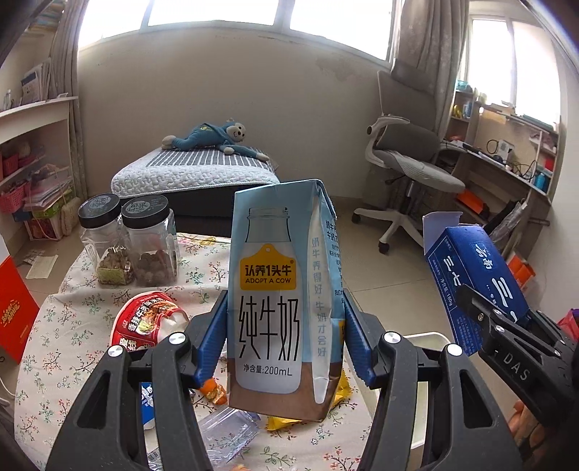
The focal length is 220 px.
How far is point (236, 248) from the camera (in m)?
0.107
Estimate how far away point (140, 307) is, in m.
0.269
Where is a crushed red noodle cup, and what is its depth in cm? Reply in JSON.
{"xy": [149, 316], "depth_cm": 25.9}
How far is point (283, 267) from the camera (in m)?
0.100
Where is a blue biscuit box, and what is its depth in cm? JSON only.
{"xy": [461, 254], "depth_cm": 13.7}
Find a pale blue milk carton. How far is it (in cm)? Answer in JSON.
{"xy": [286, 322], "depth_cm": 9.4}
